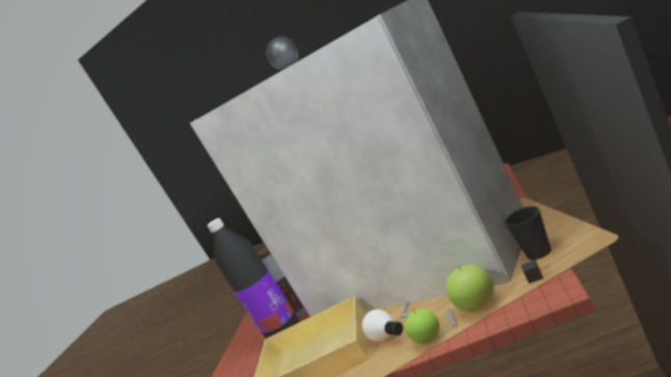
Please give distance of the tray near x=309, y=347 from the bulb near x=380, y=326.
around 0.224 m
Is the bulb near x=380, y=326 or is the spot at x=269, y=264 the farther one from the camera?
the spot at x=269, y=264
Depth reading at the cup near x=530, y=232?
around 0.974 m
